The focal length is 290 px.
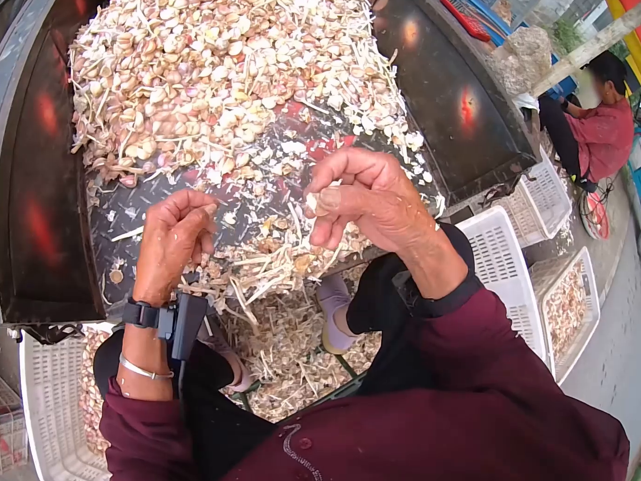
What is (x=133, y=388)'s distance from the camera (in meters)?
0.218

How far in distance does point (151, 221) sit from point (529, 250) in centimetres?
142.7

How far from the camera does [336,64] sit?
1.669ft

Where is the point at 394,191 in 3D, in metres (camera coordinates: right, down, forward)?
(0.065, -0.042, 0.241)

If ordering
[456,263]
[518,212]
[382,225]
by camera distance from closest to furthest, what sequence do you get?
[382,225] → [456,263] → [518,212]

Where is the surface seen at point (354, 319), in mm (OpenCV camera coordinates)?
(81, 181, 645)

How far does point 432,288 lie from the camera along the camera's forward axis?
291mm

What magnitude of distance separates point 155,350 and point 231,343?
0.500 metres

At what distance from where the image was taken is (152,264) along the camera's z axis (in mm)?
251

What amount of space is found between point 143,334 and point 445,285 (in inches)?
12.49

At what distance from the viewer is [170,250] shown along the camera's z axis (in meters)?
0.259

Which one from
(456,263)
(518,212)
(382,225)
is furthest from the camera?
(518,212)

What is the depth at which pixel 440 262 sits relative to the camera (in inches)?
10.70

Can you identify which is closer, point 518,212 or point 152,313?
point 152,313

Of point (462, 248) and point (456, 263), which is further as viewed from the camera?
point (462, 248)

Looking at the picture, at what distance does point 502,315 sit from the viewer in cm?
28.2

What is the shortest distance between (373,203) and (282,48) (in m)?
0.425

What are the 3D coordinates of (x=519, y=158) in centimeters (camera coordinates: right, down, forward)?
(31.4, -12.7, 35.5)

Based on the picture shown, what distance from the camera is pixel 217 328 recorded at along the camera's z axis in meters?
0.709

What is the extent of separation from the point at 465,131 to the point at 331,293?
21.16 inches

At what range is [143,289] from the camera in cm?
24.4

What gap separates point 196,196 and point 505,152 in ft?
1.511
